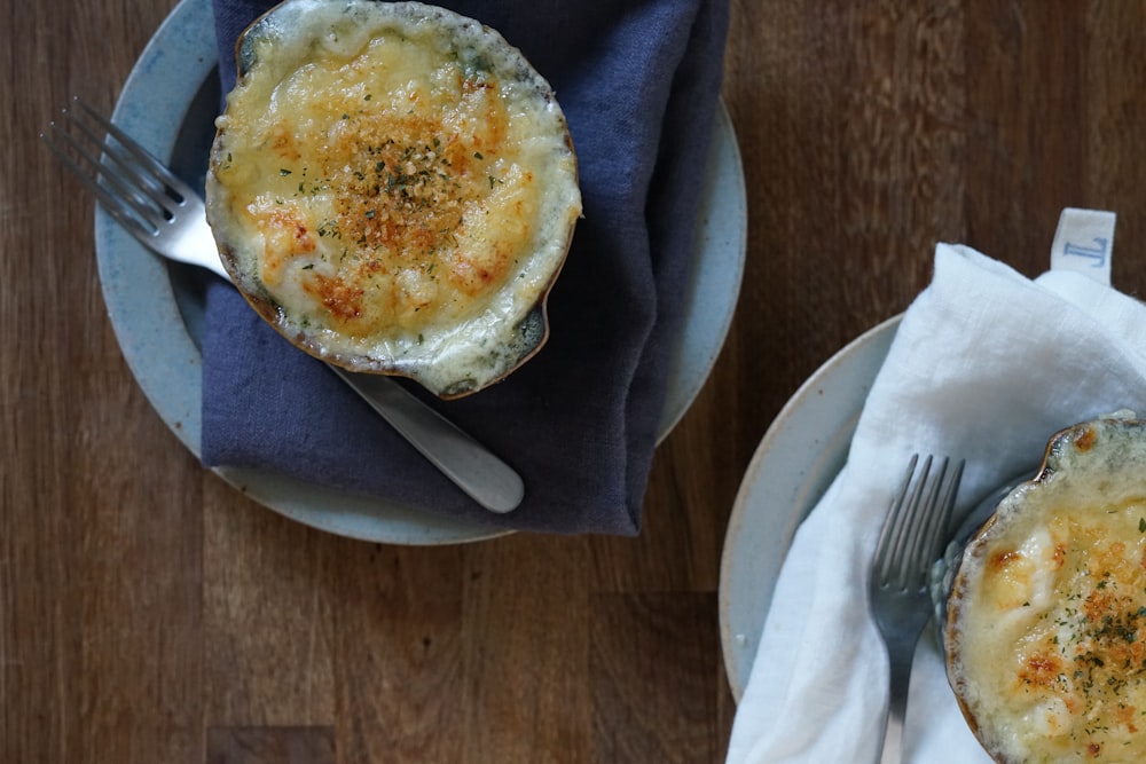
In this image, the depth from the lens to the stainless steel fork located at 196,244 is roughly 0.526 m.
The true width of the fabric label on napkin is 0.019 m.
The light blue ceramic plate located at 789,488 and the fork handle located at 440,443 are 0.106 m apart.
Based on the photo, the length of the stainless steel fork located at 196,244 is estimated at 0.182 m.
